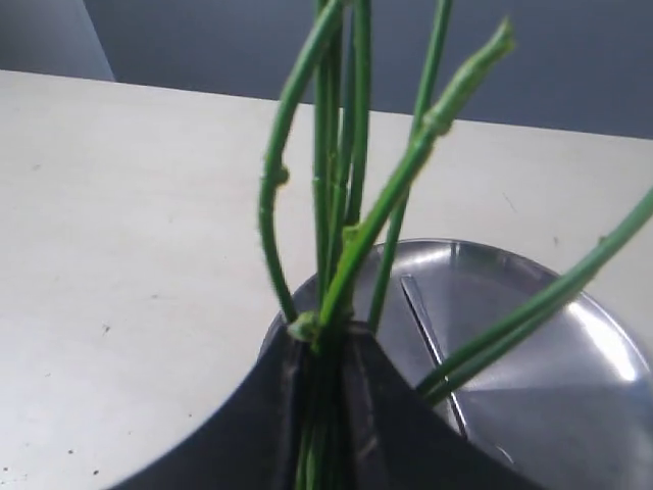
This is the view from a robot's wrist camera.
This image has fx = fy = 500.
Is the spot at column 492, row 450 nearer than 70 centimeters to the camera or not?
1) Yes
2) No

1

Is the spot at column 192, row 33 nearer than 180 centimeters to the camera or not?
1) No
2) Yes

2

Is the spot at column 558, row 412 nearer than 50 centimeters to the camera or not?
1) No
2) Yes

2

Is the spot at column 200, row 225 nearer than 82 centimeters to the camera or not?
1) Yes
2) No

1

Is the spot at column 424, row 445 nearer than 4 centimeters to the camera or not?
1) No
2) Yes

1

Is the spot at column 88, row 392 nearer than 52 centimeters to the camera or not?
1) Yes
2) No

1

